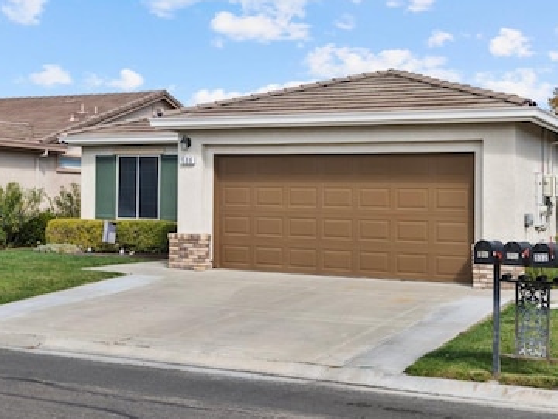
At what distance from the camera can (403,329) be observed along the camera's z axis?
12.2 metres

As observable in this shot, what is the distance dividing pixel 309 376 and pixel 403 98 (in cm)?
890

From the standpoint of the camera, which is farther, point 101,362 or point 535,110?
point 535,110

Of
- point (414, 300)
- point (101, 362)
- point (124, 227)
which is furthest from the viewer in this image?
point (124, 227)

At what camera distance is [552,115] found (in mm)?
17471

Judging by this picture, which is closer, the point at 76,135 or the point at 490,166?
the point at 490,166

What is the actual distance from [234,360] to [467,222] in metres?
7.82

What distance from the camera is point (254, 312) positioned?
13535 mm

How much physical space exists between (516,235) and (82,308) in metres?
7.88

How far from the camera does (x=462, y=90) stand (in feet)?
56.2

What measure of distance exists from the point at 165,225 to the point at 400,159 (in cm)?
717

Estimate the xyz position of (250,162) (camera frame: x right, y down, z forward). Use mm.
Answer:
(-600, -985, 18789)

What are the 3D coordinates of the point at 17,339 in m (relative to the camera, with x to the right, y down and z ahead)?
(-3.42, 1.70, 11.61)

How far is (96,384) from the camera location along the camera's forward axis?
29.7 feet

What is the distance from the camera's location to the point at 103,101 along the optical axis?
3333 centimetres

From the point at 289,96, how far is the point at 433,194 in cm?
371

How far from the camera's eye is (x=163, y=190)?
23.0 metres

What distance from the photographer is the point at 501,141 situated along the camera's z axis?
1661cm

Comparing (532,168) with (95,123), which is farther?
(95,123)

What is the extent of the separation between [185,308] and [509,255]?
6242mm

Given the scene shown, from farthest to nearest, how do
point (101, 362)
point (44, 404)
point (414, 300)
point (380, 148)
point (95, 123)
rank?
1. point (95, 123)
2. point (380, 148)
3. point (414, 300)
4. point (101, 362)
5. point (44, 404)

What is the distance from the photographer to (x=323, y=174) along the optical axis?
1808 cm

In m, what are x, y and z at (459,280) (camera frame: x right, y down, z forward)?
(3.32, 1.30, 17.03)
